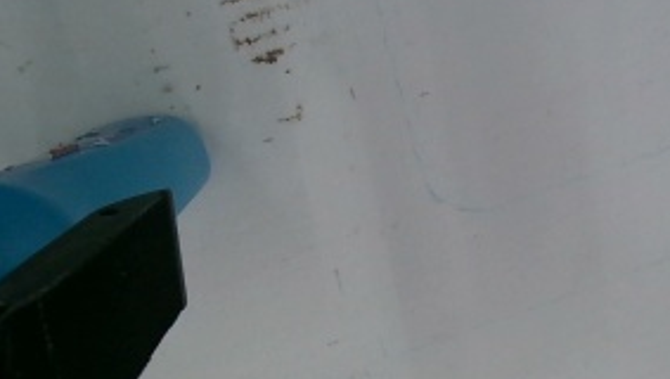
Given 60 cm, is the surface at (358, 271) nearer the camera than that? yes
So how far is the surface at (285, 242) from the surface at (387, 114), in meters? 0.091
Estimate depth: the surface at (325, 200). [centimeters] 28.9
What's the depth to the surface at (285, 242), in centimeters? 29.4
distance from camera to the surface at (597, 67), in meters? 0.279
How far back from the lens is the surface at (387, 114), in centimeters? 28.0
